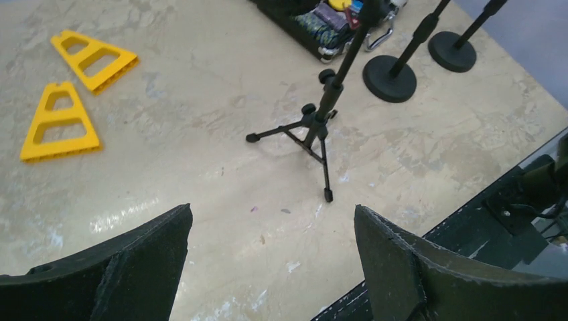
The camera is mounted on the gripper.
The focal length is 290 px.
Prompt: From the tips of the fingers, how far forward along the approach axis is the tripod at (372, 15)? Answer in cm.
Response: 16.4 cm

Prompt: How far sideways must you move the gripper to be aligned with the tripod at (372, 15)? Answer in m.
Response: Right by 0.076 m

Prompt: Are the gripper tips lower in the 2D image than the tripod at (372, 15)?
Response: Yes

